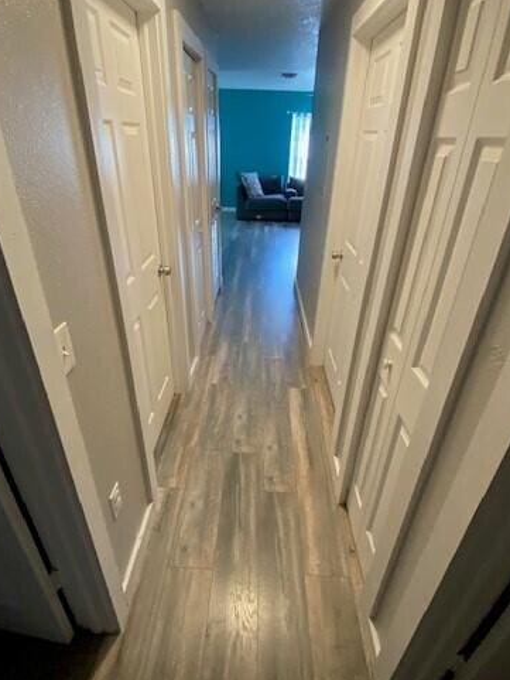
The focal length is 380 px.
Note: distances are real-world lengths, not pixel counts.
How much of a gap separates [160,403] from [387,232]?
4.92 feet

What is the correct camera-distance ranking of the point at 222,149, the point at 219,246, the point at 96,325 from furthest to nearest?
the point at 222,149 → the point at 219,246 → the point at 96,325

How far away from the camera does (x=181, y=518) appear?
1733 mm

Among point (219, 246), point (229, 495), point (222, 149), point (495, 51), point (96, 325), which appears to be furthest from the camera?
point (222, 149)

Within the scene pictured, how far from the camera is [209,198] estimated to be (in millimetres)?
3228

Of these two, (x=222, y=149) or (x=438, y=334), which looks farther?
(x=222, y=149)

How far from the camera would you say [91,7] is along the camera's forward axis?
119 centimetres

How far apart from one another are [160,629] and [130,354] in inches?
38.5

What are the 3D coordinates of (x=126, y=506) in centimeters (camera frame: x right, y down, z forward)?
(-48, 62, 142)

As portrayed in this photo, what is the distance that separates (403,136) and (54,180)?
1051 millimetres

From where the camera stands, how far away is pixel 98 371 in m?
1.13

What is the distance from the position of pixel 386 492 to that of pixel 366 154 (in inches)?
61.7

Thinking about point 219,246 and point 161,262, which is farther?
point 219,246

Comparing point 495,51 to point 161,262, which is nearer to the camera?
point 495,51

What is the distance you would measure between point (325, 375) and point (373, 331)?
1.41 metres

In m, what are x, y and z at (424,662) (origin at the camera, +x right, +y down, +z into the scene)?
(0.47, 0.89, 1.04)

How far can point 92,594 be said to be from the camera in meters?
1.19

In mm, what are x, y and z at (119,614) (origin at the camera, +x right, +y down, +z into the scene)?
(-466, 942, 1294)

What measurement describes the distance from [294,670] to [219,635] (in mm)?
271

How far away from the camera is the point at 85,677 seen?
47.1 inches

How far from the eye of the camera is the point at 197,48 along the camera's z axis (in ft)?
7.79

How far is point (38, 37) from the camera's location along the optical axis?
2.57 feet

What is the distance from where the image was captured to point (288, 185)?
8.02m
